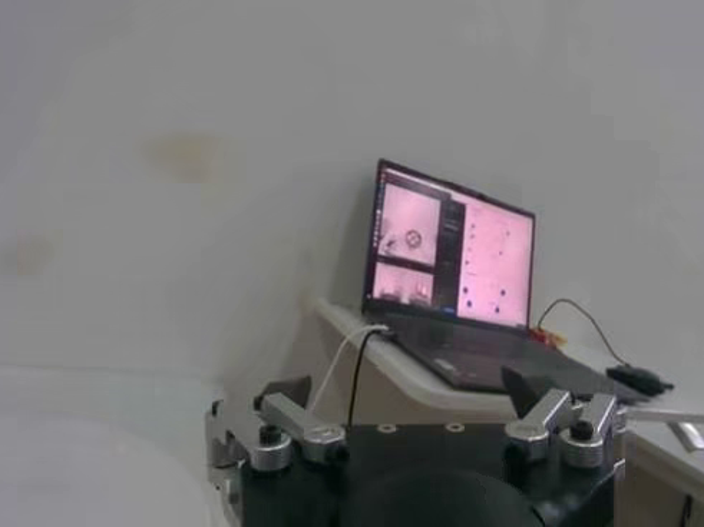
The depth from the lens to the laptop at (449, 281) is 81 centimetres.
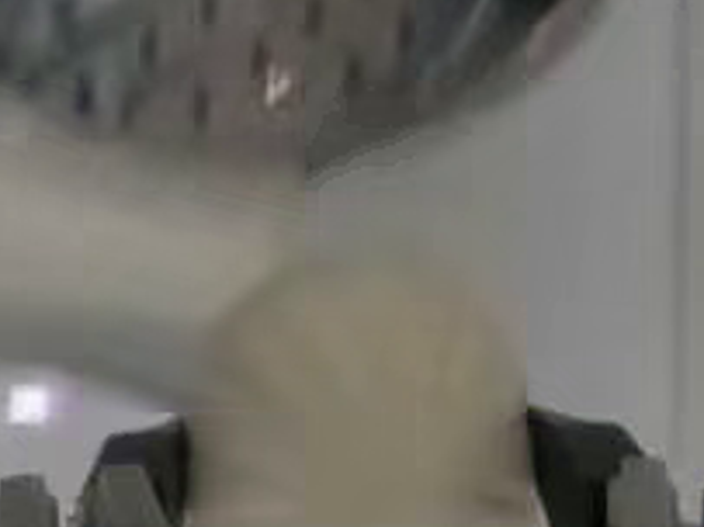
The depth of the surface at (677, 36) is 61 centimetres.
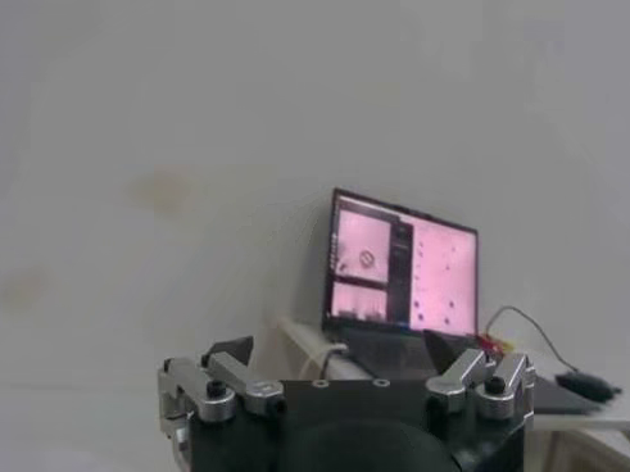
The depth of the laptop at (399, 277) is 80 centimetres.
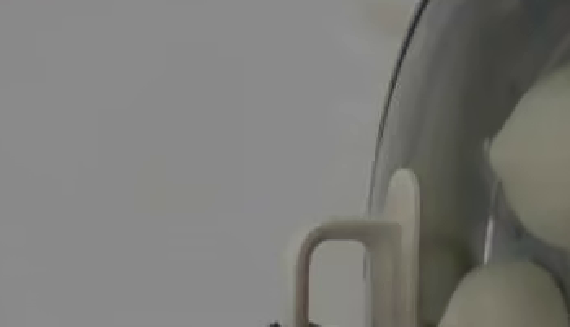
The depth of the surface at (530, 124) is 21 centimetres.
